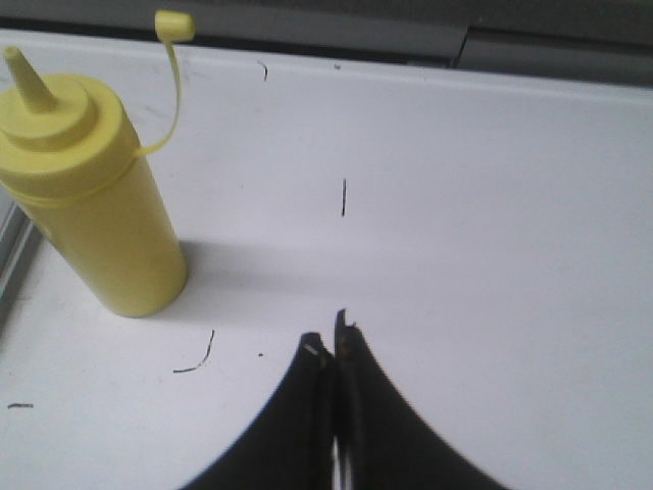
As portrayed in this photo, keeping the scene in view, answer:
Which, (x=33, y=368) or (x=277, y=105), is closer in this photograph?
(x=33, y=368)

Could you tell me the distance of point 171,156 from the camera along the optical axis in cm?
41.8

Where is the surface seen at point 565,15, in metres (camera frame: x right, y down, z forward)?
(0.206, -0.185, 0.432)

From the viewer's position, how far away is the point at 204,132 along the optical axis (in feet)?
1.428

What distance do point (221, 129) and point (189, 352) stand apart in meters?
0.199

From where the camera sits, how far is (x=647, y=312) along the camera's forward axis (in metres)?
0.368

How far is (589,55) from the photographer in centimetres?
47.3

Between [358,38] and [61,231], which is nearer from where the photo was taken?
[61,231]

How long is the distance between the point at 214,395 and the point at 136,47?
0.344m

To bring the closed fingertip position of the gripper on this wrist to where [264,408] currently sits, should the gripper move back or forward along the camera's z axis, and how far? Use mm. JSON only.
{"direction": "back", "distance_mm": 36}

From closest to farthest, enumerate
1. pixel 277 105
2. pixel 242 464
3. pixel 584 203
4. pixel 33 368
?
1. pixel 242 464
2. pixel 33 368
3. pixel 584 203
4. pixel 277 105

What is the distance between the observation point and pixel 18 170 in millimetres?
207

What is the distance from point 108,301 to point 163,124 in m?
0.179

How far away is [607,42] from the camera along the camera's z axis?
459 mm

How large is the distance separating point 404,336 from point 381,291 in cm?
3.7

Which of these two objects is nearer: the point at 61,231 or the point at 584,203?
the point at 61,231

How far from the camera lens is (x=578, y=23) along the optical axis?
438mm

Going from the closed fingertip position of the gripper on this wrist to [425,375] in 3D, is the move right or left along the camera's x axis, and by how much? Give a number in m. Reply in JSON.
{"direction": "right", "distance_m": 0.065}

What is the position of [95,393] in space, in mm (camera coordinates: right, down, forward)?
(-143, 100, 317)

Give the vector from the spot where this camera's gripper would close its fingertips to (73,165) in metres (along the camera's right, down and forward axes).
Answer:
(-0.106, -0.060, 0.093)

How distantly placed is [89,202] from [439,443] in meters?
0.203

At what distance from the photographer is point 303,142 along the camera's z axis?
1.426 feet

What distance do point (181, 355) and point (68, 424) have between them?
7.4 cm

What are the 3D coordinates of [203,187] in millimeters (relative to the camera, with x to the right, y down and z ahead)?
(-96, -37, 404)

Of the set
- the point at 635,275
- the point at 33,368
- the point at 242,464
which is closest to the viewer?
the point at 242,464

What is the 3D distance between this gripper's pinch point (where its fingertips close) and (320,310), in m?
0.240

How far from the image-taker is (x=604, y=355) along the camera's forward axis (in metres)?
0.348
